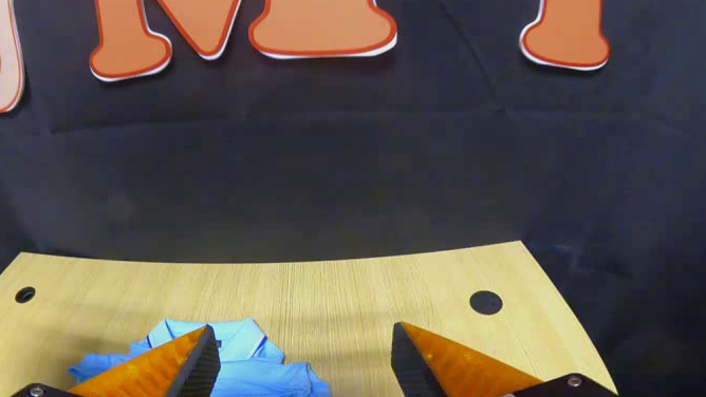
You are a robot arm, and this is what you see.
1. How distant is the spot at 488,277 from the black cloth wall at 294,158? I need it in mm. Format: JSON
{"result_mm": 369}
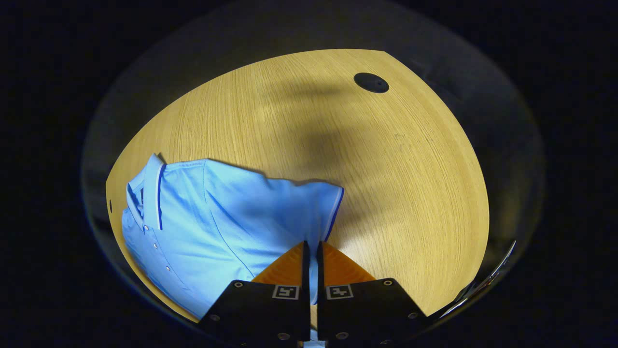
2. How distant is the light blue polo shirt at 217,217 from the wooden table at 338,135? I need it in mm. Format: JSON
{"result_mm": 157}
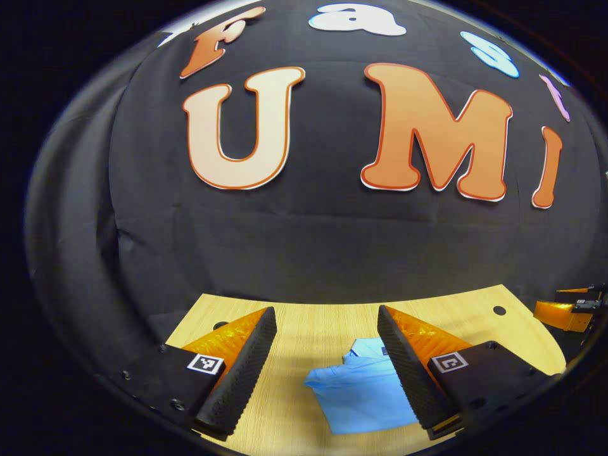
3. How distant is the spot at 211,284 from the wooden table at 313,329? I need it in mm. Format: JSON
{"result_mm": 353}
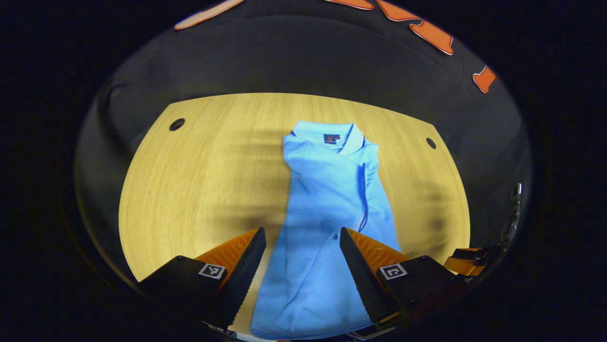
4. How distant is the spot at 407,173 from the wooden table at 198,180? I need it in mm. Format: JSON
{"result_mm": 491}
